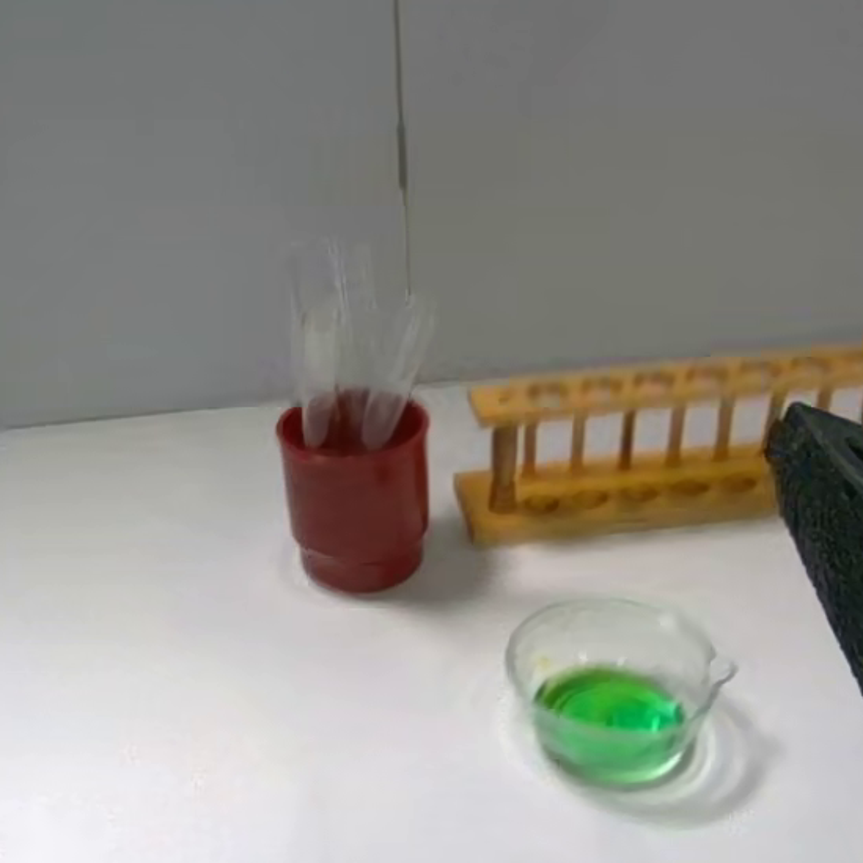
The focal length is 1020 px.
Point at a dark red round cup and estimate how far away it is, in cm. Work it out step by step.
Position in the image: (352, 488)
Edges: (288, 500), (427, 496)
Size in the image = sqrt((427 - 288)^2 + (500 - 496)^2) = 139 px
Actual size: about 7.3 cm
Depth = focal length * actual size / size in the image = 1020 * 7.3 / 139 = 53.6 cm
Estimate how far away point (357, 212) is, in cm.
70.4
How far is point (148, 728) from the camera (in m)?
0.476
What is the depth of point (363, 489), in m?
0.518
